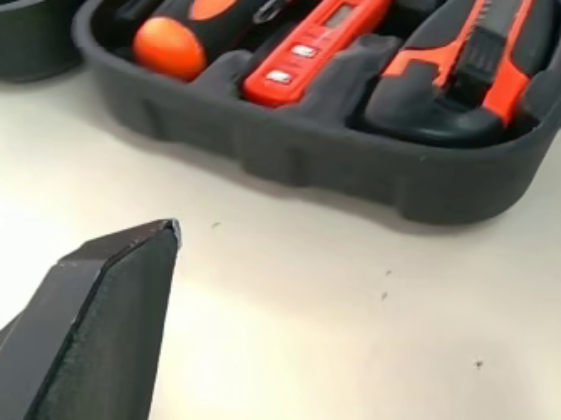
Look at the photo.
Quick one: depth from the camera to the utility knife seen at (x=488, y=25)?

About 196 mm.

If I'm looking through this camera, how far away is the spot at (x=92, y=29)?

About 199 mm.

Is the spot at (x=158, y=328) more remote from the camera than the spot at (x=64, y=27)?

No.

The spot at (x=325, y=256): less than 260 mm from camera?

Yes.

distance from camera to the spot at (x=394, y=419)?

About 135 mm.

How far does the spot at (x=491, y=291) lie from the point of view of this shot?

About 155 mm.

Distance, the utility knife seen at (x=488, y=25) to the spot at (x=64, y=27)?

About 131 mm.

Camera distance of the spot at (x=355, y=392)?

About 140 mm.

